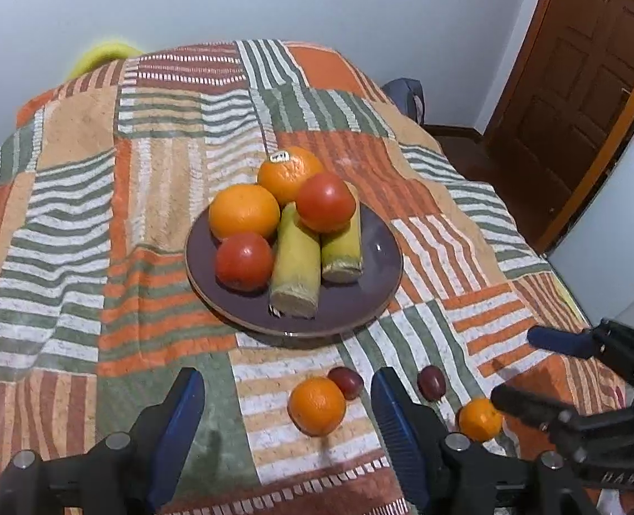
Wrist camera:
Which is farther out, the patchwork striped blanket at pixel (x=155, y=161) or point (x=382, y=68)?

point (x=382, y=68)

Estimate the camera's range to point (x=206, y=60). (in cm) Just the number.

49.8

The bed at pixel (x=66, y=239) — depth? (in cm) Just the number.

29.1

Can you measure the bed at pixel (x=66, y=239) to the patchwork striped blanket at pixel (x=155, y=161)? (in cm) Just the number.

14.3

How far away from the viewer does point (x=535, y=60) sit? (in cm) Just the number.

146.0

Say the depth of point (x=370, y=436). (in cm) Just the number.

20.7

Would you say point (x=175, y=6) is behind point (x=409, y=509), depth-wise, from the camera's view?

yep

